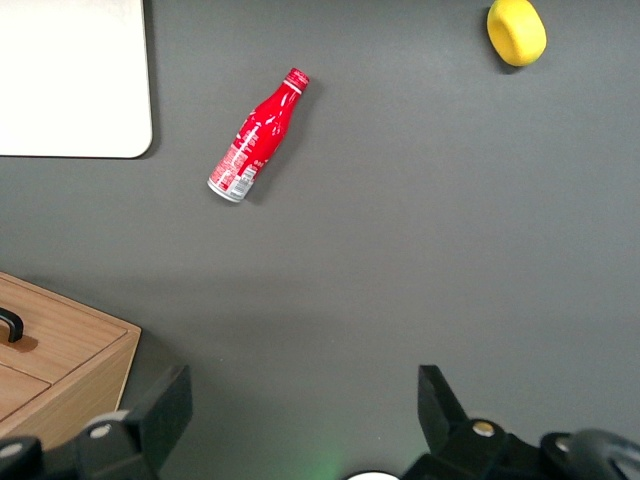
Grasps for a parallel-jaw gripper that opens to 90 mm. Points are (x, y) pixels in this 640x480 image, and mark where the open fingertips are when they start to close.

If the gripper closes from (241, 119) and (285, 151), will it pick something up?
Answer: Yes

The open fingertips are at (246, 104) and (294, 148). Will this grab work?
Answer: Yes

